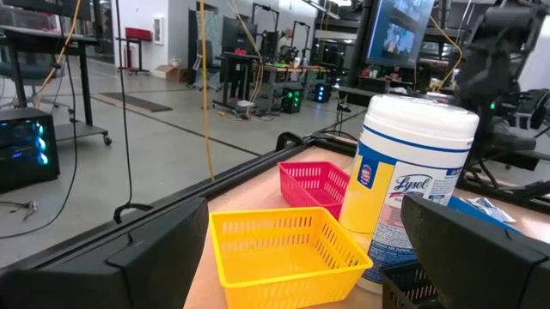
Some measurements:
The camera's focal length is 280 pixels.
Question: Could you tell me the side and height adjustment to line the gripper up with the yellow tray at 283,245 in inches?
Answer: Left 0.1 in, down 6.6 in.

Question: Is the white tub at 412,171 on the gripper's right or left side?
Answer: Right.

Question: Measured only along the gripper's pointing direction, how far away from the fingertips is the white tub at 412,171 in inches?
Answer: 5.2 in.

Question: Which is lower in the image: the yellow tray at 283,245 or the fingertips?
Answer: The yellow tray at 283,245.

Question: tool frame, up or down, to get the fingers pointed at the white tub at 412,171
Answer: Down.

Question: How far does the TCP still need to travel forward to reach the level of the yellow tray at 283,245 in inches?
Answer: 7.7 in.

